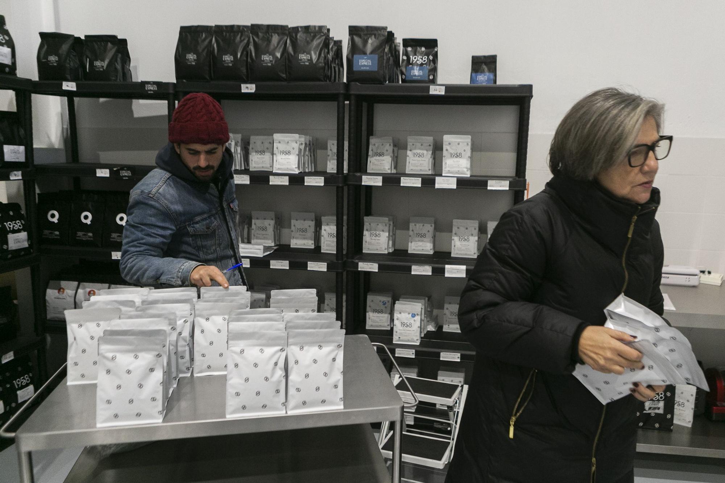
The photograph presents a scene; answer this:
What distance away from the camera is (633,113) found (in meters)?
1.19

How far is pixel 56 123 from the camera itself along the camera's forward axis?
381 cm

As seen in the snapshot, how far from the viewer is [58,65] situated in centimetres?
325

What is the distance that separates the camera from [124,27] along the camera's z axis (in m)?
3.65

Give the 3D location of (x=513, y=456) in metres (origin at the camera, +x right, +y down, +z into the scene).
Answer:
(0.39, 0.55, 1.32)

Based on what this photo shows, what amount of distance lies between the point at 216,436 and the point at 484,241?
2.36m

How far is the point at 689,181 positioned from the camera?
10.7 ft

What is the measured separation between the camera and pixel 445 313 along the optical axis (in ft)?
11.1

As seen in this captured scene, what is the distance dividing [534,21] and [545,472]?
2901 mm

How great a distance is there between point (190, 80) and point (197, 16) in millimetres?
758

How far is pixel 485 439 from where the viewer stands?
1360 millimetres

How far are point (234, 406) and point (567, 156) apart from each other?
3.30 feet

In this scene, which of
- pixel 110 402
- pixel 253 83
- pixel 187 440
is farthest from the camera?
pixel 253 83

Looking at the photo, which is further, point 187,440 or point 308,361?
point 187,440

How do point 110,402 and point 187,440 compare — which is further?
point 187,440

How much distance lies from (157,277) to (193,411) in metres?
0.69

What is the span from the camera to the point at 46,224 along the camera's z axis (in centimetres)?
343

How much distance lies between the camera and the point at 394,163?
3.32 m

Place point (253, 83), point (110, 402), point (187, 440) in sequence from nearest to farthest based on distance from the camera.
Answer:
point (110, 402) → point (187, 440) → point (253, 83)

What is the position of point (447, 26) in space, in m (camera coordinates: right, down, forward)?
(0.56, -1.42, 3.39)

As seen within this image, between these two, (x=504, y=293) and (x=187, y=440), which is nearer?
(x=504, y=293)

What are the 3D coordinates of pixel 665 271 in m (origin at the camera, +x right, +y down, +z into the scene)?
(1.88, 0.18, 3.18)

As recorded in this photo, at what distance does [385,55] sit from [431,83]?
12.6 inches
